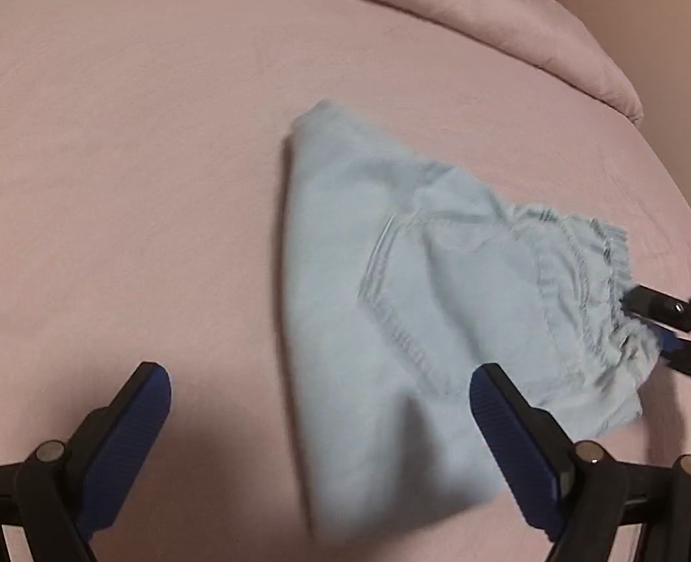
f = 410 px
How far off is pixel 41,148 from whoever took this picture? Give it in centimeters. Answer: 17.4 cm
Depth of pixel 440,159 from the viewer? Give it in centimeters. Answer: 30.1 cm
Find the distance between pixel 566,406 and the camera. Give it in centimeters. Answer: 19.1 cm
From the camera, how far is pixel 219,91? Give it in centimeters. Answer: 24.9 cm
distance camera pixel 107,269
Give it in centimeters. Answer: 16.3 cm
